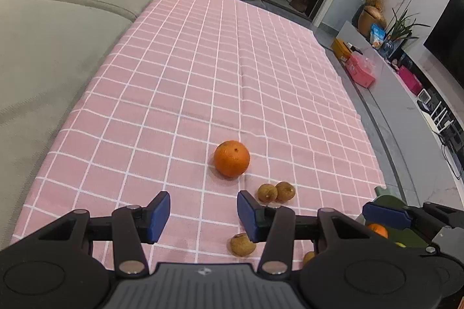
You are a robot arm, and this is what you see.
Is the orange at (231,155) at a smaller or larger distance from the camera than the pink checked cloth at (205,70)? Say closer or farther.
closer

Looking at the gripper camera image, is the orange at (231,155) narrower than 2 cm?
no

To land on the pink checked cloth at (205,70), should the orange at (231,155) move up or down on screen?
up

